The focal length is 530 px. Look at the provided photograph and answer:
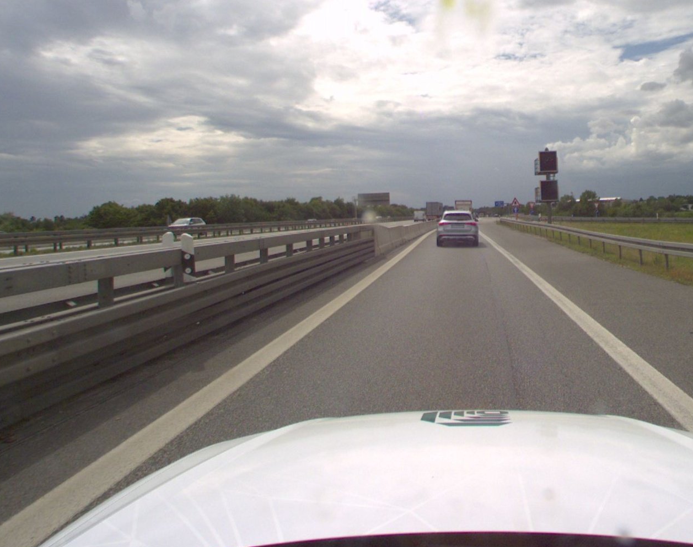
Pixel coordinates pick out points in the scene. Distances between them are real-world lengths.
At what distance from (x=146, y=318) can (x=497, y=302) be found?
17.4ft

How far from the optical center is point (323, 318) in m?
8.17

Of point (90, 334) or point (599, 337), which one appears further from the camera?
point (599, 337)

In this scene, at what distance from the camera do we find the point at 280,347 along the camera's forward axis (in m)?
6.60

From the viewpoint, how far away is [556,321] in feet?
22.8

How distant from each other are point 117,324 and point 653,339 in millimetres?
5484

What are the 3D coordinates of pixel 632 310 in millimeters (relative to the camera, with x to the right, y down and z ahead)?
(4246, 582, 7377)

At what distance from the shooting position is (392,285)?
11306 millimetres

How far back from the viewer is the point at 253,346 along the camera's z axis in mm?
6736

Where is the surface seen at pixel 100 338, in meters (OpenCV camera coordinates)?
(-1.94, 0.49, 5.02)

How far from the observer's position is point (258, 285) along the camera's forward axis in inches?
374

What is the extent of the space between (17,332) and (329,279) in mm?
8499

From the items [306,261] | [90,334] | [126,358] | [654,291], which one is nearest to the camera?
[90,334]

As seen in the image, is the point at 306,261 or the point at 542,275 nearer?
the point at 306,261

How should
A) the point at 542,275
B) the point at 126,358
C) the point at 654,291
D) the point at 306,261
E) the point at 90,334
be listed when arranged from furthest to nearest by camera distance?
the point at 542,275 → the point at 306,261 → the point at 654,291 → the point at 126,358 → the point at 90,334

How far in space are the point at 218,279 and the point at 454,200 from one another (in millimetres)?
62831

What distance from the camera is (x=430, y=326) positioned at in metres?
7.12

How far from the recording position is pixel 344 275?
1339 centimetres

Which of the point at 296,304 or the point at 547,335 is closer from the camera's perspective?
the point at 547,335

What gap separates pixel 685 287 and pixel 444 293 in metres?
4.59

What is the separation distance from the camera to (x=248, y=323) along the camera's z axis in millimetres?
8168

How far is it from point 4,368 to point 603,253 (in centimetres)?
1743

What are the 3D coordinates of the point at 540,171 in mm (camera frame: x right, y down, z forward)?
(15049, -7708, 38744)
